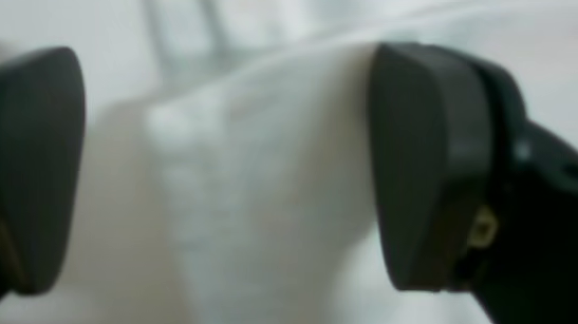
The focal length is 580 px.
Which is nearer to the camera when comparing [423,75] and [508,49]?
[423,75]

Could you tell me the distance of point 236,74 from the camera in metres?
0.136

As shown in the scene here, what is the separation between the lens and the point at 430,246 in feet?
0.290

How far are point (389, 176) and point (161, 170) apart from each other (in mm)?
68

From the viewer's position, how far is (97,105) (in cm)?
14.2

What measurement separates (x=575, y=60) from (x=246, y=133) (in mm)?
75

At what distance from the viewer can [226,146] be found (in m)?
0.143

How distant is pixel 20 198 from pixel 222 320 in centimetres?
9.1

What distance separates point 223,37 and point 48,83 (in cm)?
4.9

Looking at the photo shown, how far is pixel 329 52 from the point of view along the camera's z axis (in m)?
0.132

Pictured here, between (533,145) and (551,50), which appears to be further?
(551,50)

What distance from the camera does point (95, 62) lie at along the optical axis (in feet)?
0.453

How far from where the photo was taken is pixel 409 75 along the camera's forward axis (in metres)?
0.095

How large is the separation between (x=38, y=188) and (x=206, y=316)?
8.6 centimetres

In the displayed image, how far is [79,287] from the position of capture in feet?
0.540

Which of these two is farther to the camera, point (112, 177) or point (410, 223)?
point (112, 177)

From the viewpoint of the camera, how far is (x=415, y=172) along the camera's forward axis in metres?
0.090

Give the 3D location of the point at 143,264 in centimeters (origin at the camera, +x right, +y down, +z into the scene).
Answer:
(-4.1, 2.8, 16.0)

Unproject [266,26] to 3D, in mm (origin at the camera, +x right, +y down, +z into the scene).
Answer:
(-5, -31, 131)

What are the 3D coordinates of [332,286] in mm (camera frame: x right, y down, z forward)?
(11, 33, 157)

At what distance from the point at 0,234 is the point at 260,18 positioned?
0.075m
